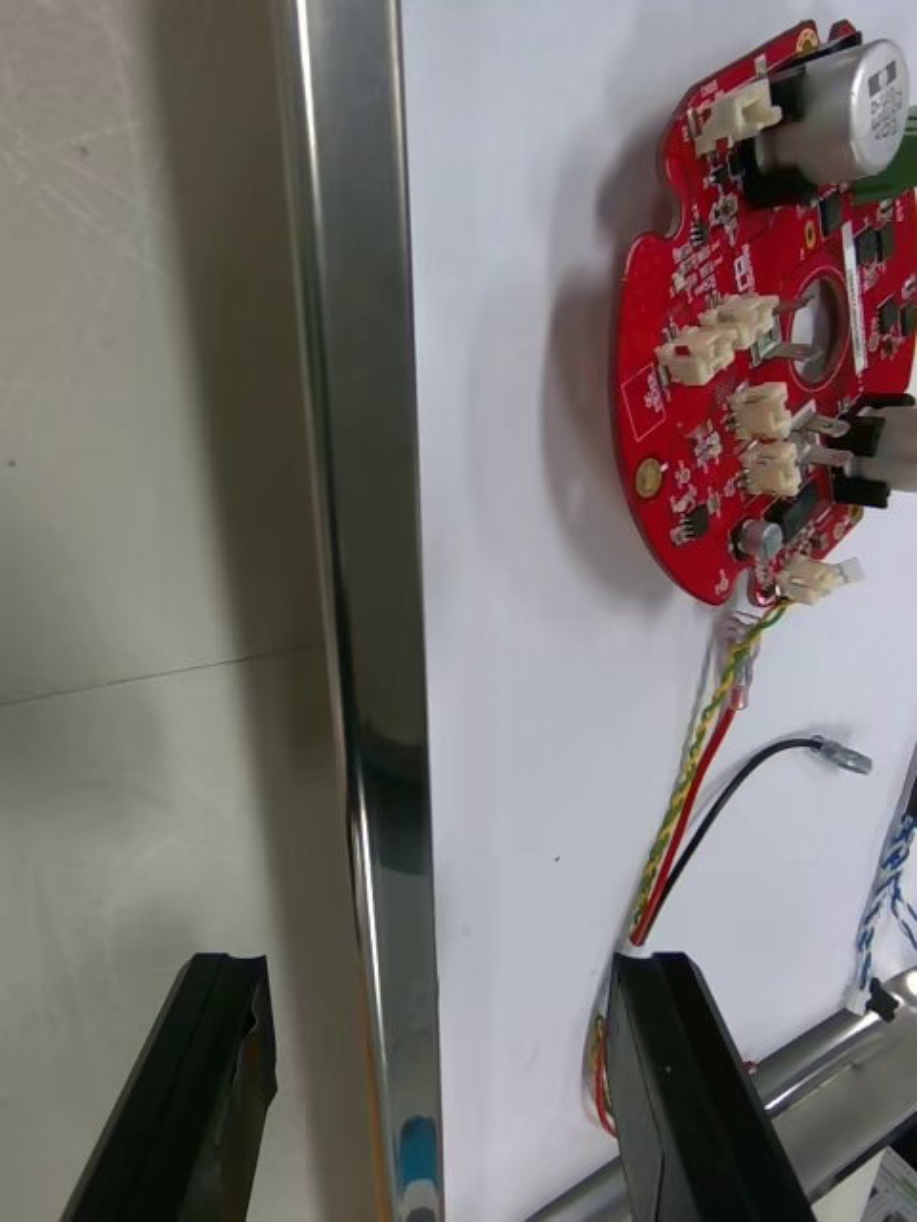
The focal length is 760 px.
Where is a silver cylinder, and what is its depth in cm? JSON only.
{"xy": [854, 111], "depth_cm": 10.6}
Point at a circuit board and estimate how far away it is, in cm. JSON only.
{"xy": [682, 472], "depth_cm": 12.8}
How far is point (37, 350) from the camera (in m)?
0.09
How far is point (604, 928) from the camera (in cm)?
18.6
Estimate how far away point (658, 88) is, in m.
0.12
